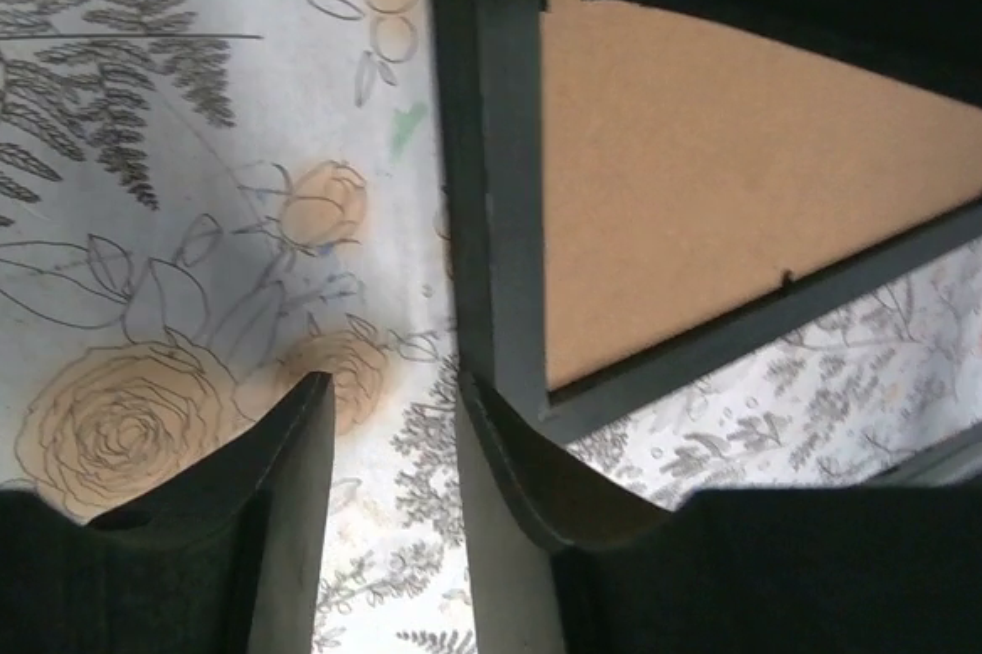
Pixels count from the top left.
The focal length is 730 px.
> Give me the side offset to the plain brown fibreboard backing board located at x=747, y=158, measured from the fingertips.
Right: 3.7in
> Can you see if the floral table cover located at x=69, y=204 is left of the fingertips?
Yep
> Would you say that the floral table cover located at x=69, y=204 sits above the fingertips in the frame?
Yep
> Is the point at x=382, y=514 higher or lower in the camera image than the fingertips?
Lower
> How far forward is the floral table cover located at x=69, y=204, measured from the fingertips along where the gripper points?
0.2in
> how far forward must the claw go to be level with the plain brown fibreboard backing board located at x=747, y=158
2.7in
